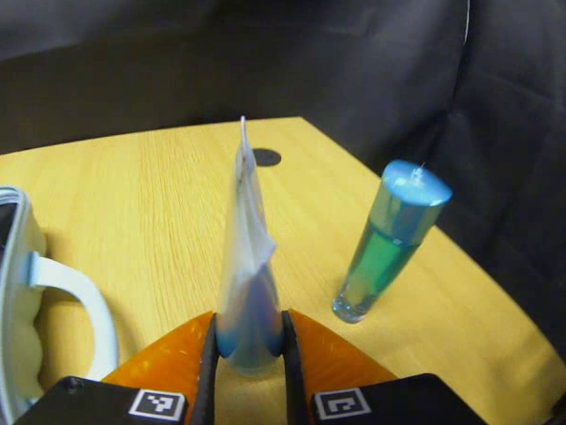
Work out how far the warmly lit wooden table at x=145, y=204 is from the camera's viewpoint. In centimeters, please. Estimated at 29.9 centimeters.
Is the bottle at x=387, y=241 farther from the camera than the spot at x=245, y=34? no
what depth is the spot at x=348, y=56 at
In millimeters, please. Roughly 466 millimeters from the viewpoint.
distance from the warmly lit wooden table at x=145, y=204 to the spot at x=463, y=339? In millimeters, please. ~350 millimeters
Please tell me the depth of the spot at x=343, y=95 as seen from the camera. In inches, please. Roughly 20.5 inches.
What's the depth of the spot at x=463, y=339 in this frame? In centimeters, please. 20.1 centimeters from the camera.
